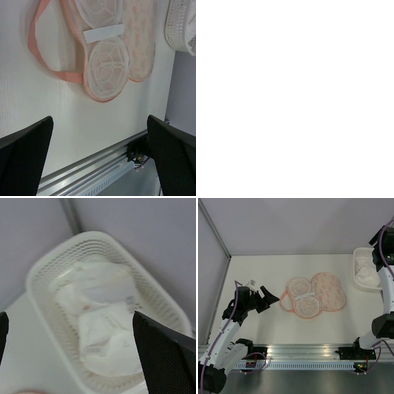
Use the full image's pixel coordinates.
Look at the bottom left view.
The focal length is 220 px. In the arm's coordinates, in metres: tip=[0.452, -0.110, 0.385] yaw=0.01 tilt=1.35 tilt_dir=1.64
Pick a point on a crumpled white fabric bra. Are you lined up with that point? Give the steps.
Crumpled white fabric bra: pixel (103, 314)
Going straight down, the gripper lands at: (114, 369)
Gap right in the picture ≈ -0.010 m
Gap up in the picture ≈ 0.105 m
Picture right, in the arm's axes = (cos(yaw), sin(yaw)) = (cos(0.01), sin(0.01)) = (1.000, 0.010)
Picture up, in the arm's axes = (-sin(yaw), cos(yaw)) = (-0.010, 1.000)
Move = gap right × picture right + gap up × picture up = -0.010 × (1.000, 0.010) + 0.105 × (-0.010, 1.000) = (-0.011, 0.105) m
Goal = tip + move = (0.452, -0.110) + (-0.011, 0.105) = (0.441, -0.005) m
Distance to move = √((-0.011)² + 0.105²) = 0.106 m
Lined up (within 0.02 m)? 0.106 ≥ 0.02, so no
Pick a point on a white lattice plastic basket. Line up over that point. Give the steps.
White lattice plastic basket: pixel (41, 279)
Going straight down, the gripper lands at: (114, 369)
Gap right in the picture ≈ -0.157 m
Gap up in the picture ≈ 0.215 m
Picture right, in the arm's axes = (cos(yaw), sin(yaw)) = (cos(0.01), sin(0.01)) = (1.000, 0.010)
Picture up, in the arm's axes = (-sin(yaw), cos(yaw)) = (-0.010, 1.000)
Move = gap right × picture right + gap up × picture up = -0.157 × (1.000, 0.010) + 0.215 × (-0.010, 1.000) = (-0.159, 0.213) m
Goal = tip + move = (0.452, -0.110) + (-0.159, 0.213) = (0.293, 0.103) m
Distance to move = √((-0.159)² + 0.213²) = 0.266 m
Lined up before moving (within 0.02 m)? 0.266 ≥ 0.02, so no
